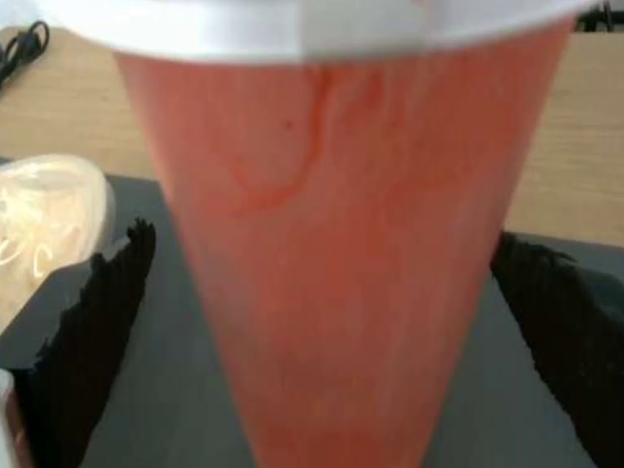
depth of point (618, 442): 84mm
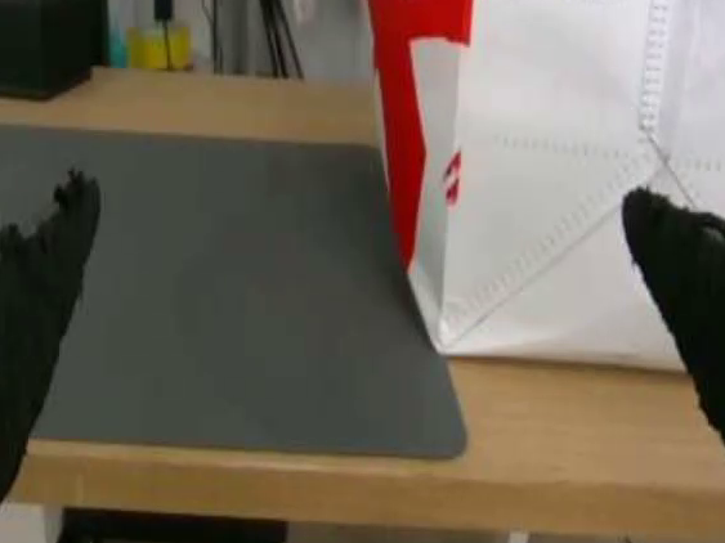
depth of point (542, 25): 318mm
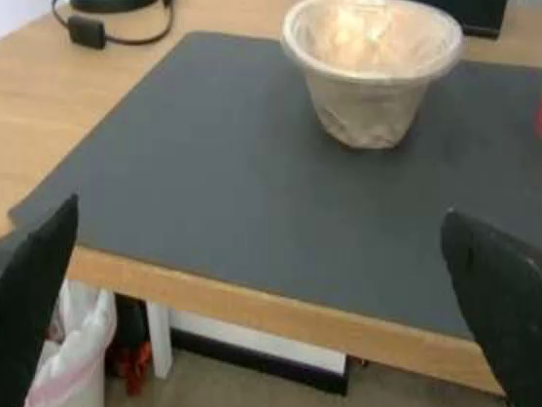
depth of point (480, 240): 116mm
